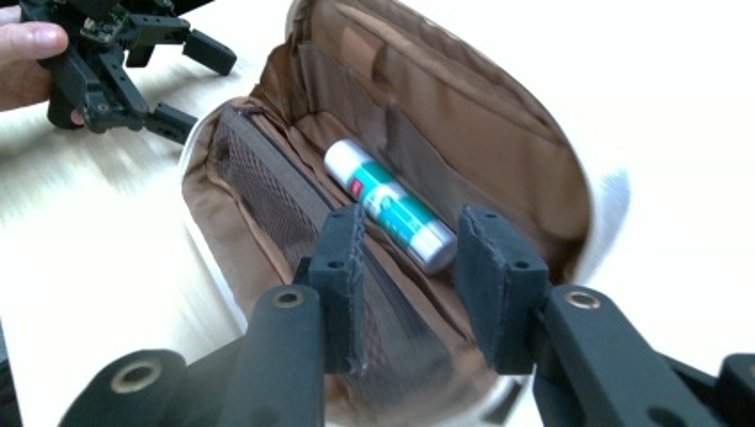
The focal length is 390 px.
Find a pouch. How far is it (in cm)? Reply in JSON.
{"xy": [373, 80], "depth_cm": 19.1}
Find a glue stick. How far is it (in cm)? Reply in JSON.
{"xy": [421, 233], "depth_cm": 17.9}
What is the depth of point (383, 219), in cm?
19.2
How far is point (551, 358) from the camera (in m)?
0.07
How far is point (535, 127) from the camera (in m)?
0.13
